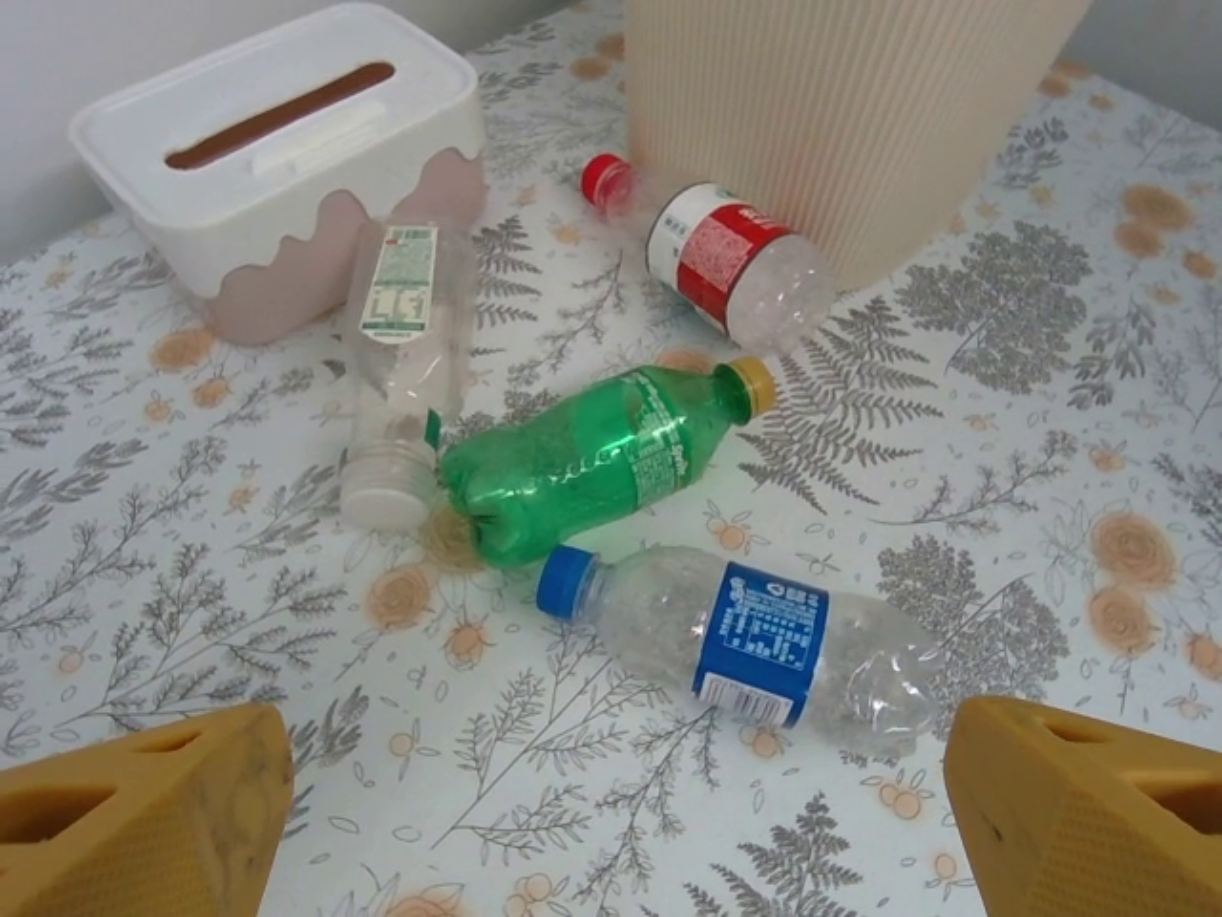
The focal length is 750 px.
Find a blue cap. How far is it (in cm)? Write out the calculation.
Pixel: (569, 564)
Edges: (552, 614), (575, 549)
Size in the image = sqrt((575 - 552)^2 + (614 - 549)^2) = 69 px
Real size: about 2.8 cm
Depth = focal length * real size / size in the image = 750 * 2.8 / 69 = 30.4 cm
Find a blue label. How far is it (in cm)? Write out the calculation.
Pixel: (760, 648)
Edges: (742, 712), (783, 579)
Size in the image = sqrt((783 - 742)^2 + (712 - 579)^2) = 139 px
Real size: about 5.3 cm
Depth = focal length * real size / size in the image = 750 * 5.3 / 139 = 28.6 cm
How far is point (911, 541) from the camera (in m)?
0.365
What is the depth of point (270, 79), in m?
0.404
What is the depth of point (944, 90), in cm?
34.1
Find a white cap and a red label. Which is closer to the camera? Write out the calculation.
White cap: pixel (388, 488), depth: about 32.6 cm
Red label: pixel (728, 239), depth: about 37.4 cm
Compare the depths: 32.6 < 37.4
Closer to the camera: white cap
